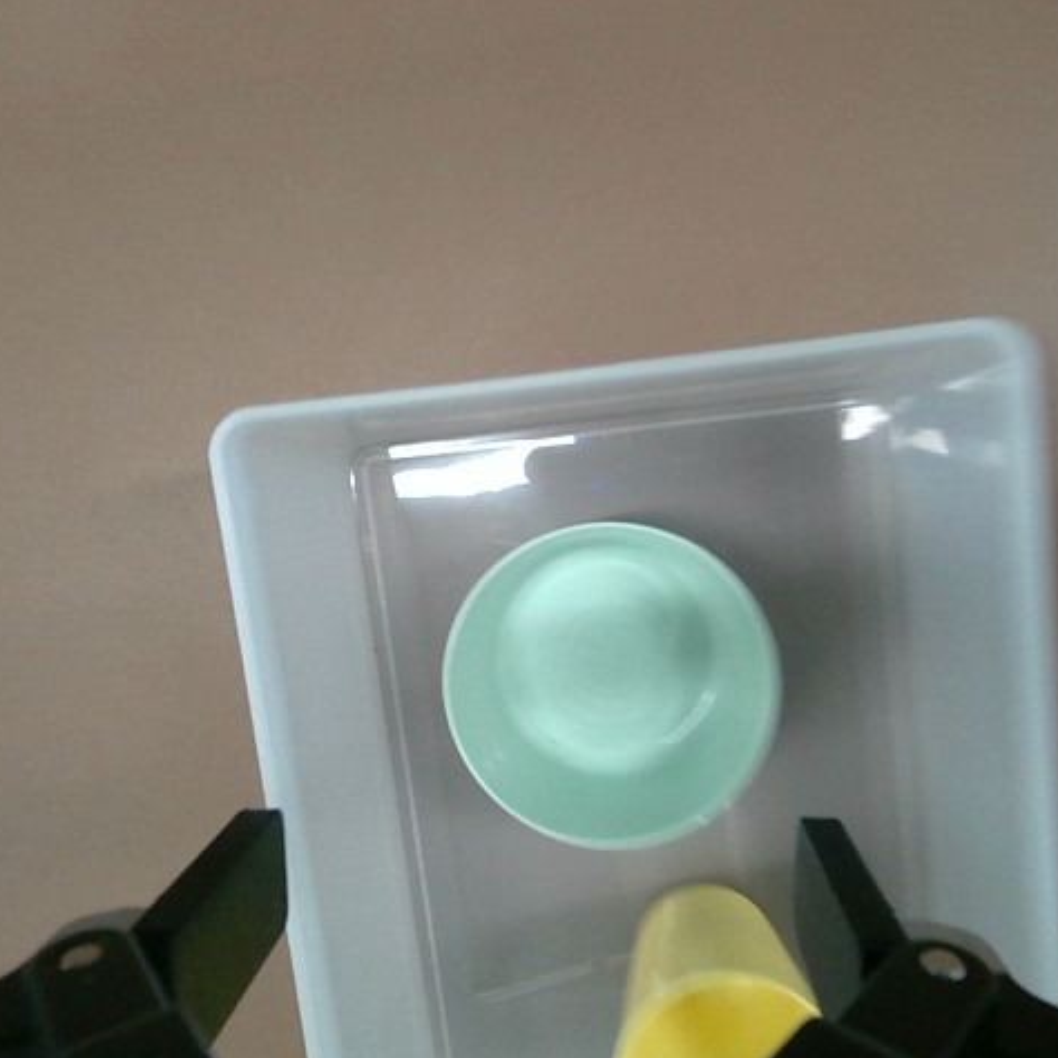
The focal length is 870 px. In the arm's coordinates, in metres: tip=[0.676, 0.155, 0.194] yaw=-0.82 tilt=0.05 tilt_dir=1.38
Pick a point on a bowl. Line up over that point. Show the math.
Bowl: at (608, 679)
Where the gripper would land: (588, 668)
Offset right in the image: about 0.007 m
Offset up in the image: about -0.005 m
Image right, in the arm's axes = (cos(yaw), sin(yaw)) = (cos(-0.82), sin(-0.82)) = (0.682, -0.731)
Image up, in the arm's axes = (-sin(yaw), cos(yaw)) = (0.731, 0.682)
Move = offset right * image right + offset up * image up = 0.007 * (0.682, -0.731) + (-0.005) * (0.731, 0.682) = (0.001, -0.009) m
New position = tip + move = (0.676, 0.155) + (0.001, -0.009) = (0.677, 0.146) m
Length of the move = sqrt(0.001^2 + (-0.009)^2) = 0.009 m
Lined up to begin with (within 0.02 m)? 0.009 < 0.02, so yes
